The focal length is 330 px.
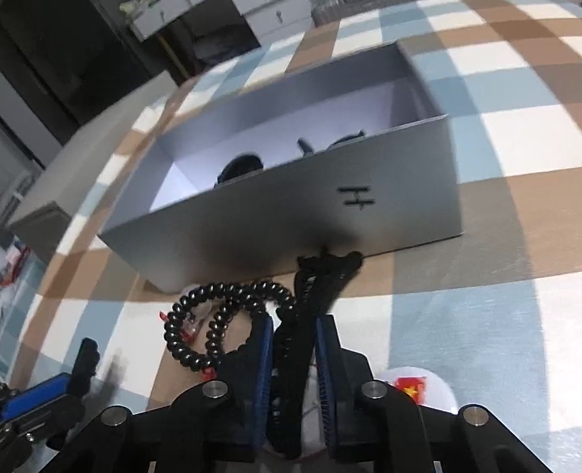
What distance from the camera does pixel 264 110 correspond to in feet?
0.663

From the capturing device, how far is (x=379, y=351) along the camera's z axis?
0.408 feet

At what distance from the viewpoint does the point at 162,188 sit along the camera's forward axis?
0.222m

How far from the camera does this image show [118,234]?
0.523 feet

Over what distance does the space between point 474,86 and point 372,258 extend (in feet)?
0.539

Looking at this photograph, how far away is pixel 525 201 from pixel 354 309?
9.9 cm

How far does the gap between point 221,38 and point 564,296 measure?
201.8 centimetres

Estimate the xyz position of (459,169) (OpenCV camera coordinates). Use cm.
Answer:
(9.2, -3.7, 16.4)

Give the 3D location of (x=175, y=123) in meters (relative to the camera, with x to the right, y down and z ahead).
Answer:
(-0.167, -0.162, 0.439)

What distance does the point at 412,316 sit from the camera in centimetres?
12.7

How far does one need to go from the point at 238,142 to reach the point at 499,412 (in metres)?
0.214

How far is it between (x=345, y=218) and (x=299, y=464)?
0.102 meters

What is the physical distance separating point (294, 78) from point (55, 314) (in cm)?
31.0

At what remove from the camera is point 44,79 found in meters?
1.753

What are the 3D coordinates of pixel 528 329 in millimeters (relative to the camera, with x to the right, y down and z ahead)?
(90, 35, 99)

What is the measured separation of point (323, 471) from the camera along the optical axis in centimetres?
10.2

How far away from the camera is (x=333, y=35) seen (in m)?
0.405

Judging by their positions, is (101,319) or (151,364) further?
(101,319)

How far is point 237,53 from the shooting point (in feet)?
5.481

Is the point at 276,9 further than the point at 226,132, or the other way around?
the point at 276,9

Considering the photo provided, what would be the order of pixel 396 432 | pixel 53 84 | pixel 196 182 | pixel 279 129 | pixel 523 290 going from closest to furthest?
pixel 396 432 < pixel 523 290 < pixel 279 129 < pixel 196 182 < pixel 53 84

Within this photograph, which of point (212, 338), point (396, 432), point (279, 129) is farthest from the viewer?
point (279, 129)

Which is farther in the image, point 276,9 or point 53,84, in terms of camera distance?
point 53,84
